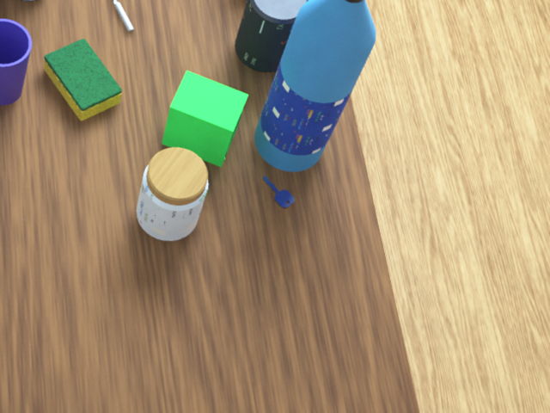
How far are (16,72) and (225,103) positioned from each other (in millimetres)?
239

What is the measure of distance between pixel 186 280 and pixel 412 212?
1065 mm

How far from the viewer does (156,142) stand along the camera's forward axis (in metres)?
1.335

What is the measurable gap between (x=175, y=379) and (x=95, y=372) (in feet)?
0.283

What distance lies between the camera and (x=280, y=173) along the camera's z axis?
4.430 ft

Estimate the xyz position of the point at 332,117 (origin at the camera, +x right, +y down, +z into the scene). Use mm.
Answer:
(65, -101, 1259)

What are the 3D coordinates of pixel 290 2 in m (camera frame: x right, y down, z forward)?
(0.018, -0.247, 1.336)

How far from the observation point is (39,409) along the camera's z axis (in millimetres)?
1155

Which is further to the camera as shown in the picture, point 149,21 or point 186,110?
point 149,21

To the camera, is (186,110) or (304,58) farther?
(186,110)

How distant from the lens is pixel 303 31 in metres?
1.154

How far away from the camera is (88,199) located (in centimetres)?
128.1

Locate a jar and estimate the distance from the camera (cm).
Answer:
(172, 194), 119.1 cm

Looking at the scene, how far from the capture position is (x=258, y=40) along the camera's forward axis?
135.7 cm

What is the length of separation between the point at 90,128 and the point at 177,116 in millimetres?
119

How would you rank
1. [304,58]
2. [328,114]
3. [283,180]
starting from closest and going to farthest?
1. [304,58]
2. [328,114]
3. [283,180]

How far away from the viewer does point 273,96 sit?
1.267 meters

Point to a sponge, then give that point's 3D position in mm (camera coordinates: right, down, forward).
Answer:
(82, 79), at (-229, -151, 1321)

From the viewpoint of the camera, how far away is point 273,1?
1331mm
